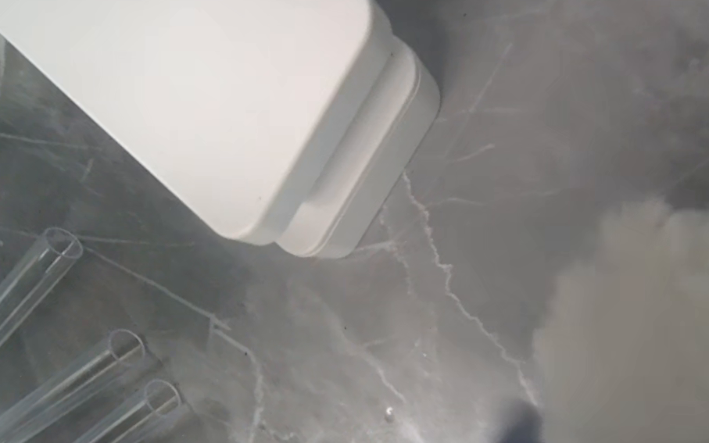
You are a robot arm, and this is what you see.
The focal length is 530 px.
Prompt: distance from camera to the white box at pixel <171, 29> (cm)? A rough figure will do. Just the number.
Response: 15

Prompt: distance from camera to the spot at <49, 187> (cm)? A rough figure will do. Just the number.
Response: 25

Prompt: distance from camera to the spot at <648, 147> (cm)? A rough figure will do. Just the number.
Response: 14

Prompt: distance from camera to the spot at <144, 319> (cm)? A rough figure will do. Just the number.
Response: 22

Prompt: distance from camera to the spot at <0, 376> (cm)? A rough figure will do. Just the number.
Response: 25

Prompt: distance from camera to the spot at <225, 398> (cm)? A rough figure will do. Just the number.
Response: 20

